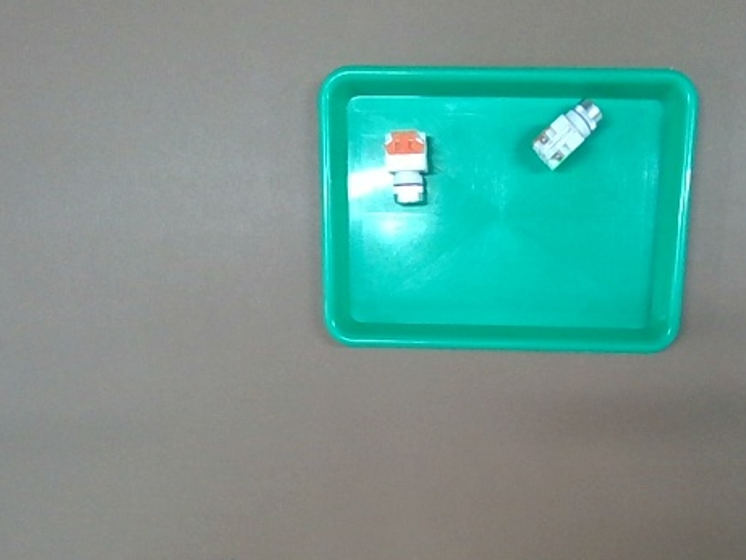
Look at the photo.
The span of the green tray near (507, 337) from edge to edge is 339 millimeters.
